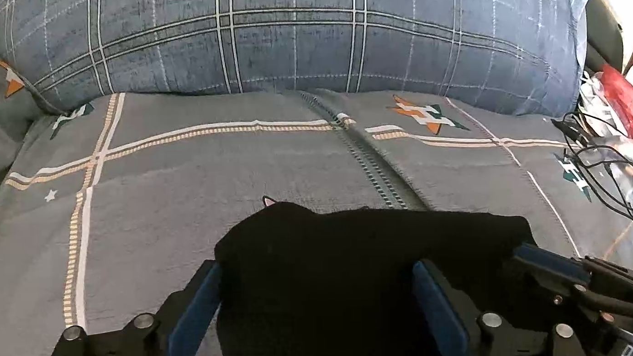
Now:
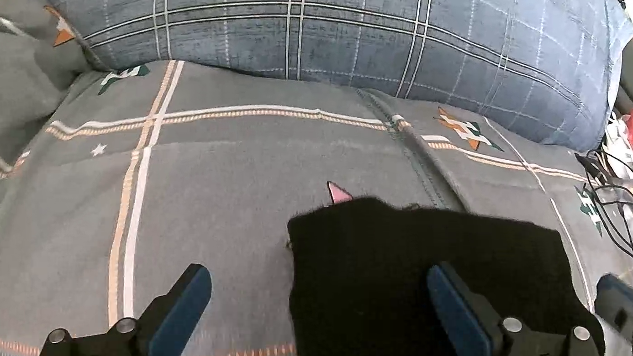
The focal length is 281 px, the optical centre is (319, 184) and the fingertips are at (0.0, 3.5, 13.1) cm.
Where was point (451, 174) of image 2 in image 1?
[400, 165]
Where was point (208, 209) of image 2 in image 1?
[149, 240]
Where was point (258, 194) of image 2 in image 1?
[197, 218]
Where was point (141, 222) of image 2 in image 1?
[88, 261]
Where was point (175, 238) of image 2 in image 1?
[120, 272]
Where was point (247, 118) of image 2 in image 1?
[184, 141]
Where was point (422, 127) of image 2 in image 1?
[371, 120]
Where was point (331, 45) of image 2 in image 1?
[267, 50]
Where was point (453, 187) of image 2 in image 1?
[405, 178]
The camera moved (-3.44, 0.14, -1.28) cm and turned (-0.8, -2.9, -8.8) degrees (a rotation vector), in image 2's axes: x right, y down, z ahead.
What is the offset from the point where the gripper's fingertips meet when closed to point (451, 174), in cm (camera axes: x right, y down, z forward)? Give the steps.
Match in image 1: (400, 165)
Lens distortion: too large to triangulate
Estimated depth: about 22.1 cm
Right of the camera: about 11.2 cm
Down from the camera: about -0.9 cm
Offset = (right, down, depth) - fingertips = (11.2, -0.9, 22.1) - (0.0, 3.5, 13.1) = (11.2, -4.4, 9.0) cm
If I closed now, would that point be between the fingertips? no
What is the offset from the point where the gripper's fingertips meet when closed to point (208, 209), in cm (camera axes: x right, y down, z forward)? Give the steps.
Match in image 1: (149, 240)
Lens distortion: too large to triangulate
Estimated depth: about 16.8 cm
Right of the camera: about -7.1 cm
Down from the camera: about 1.6 cm
Offset = (right, down, depth) - fingertips = (-7.1, 1.6, 16.8) - (0.0, 3.5, 13.1) = (-7.1, -1.9, 3.7) cm
If I closed now, would that point be between the fingertips? no
